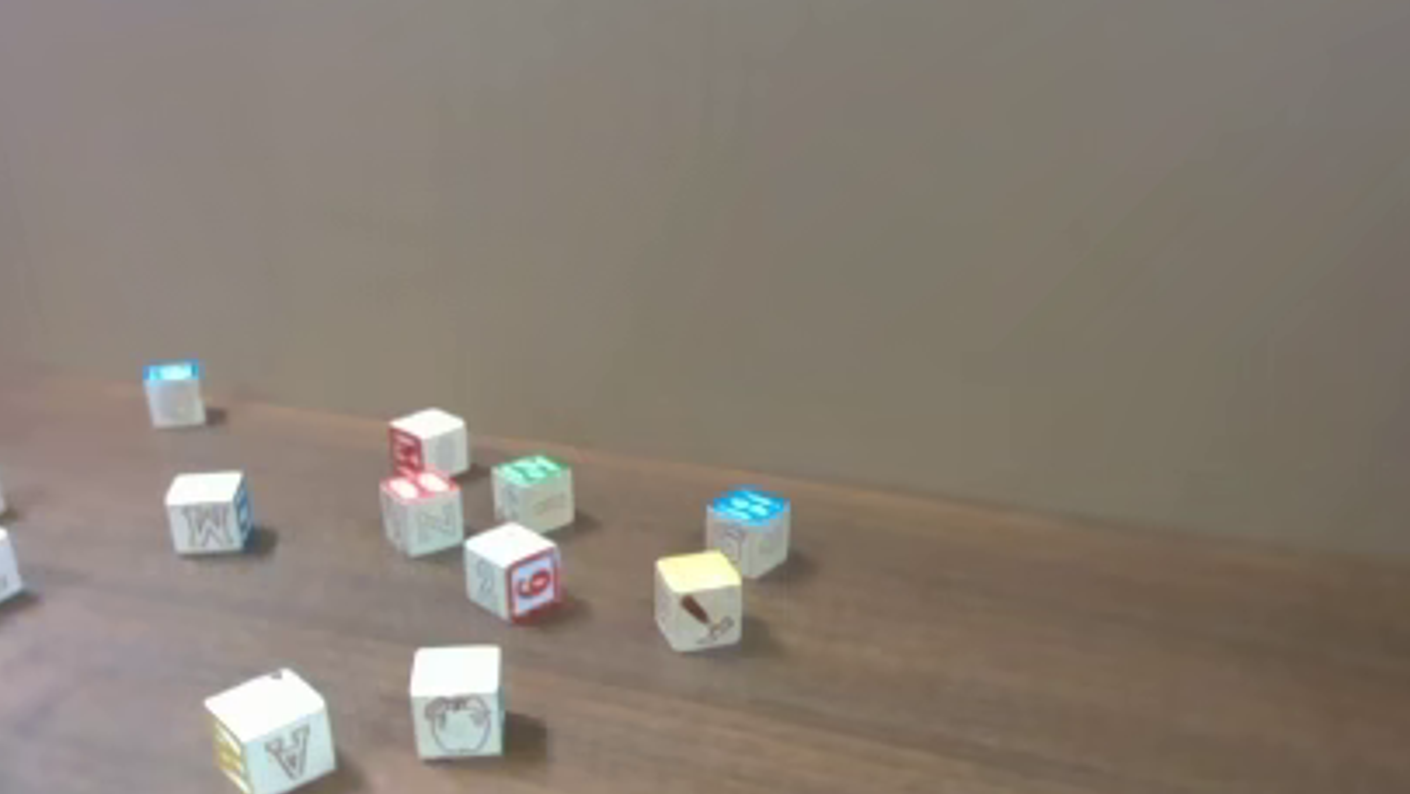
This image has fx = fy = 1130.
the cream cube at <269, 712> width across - 3.9 centimeters
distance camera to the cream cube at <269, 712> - 38.2 centimeters
